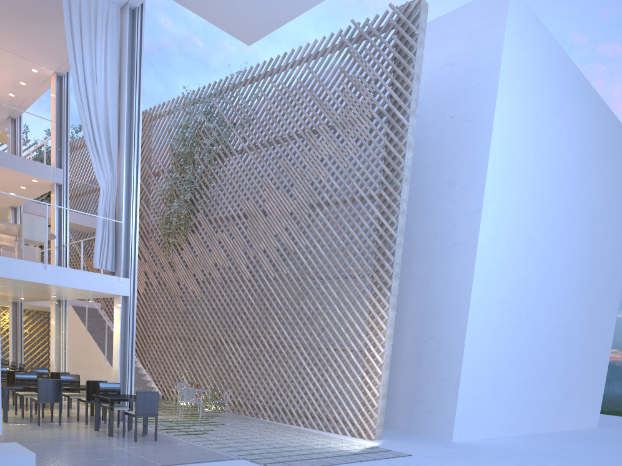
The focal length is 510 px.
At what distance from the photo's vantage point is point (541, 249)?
6948 millimetres

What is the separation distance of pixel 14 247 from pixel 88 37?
1960 millimetres

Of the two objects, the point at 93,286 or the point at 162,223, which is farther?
the point at 162,223

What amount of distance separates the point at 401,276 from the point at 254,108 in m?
2.67

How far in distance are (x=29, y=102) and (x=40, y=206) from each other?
1.43 meters

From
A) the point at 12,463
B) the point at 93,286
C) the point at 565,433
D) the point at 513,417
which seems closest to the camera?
the point at 12,463

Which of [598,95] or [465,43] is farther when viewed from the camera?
[598,95]

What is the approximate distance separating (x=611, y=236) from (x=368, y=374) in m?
5.56

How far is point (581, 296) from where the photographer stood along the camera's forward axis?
7932 millimetres

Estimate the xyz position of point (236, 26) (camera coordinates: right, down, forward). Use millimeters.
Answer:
(-729, -1877, 6245)

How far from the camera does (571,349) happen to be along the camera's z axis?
772 cm

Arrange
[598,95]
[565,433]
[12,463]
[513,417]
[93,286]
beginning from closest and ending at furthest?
[12,463]
[93,286]
[513,417]
[565,433]
[598,95]

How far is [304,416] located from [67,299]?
3.11 metres

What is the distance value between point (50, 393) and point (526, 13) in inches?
241

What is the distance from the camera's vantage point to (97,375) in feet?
24.7

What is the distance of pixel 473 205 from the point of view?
237 inches

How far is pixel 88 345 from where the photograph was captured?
25.6ft

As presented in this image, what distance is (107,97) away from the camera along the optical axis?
5.45 metres

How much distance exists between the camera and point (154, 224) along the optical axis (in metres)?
8.24

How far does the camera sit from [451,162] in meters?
6.38

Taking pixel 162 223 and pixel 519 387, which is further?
pixel 162 223

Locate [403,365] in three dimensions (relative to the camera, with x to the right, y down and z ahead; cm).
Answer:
(112, 151, 611)

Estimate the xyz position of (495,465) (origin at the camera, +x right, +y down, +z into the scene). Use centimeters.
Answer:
(163, 191, 411)
